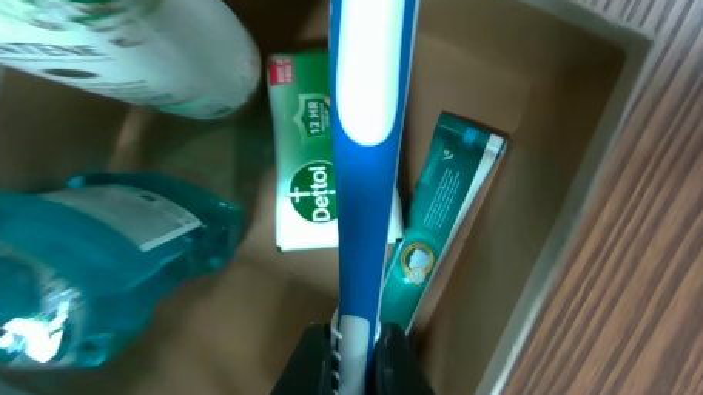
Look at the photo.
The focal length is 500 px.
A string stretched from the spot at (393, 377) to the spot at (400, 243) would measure 16.3 centimetres.
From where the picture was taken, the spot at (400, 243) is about 23.5 centimetres away.
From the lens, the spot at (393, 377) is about 7.3 centimetres away.
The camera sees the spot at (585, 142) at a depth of 14.8 centimetres.
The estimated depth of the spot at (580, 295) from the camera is 24.9 centimetres.
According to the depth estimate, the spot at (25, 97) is 17.2 centimetres from the camera.
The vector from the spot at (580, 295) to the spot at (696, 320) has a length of 5.9 centimetres.
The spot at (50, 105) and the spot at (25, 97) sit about 1.5 centimetres from each other.
